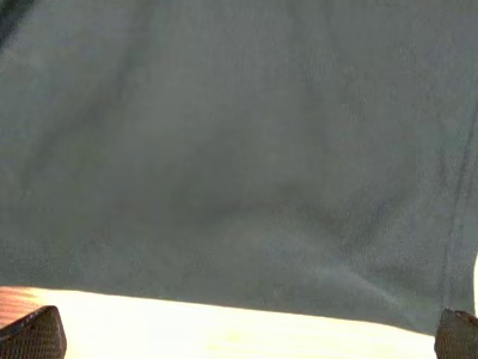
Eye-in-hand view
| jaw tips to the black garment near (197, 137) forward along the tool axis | 17.4 cm. |
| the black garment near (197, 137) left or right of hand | Left. |
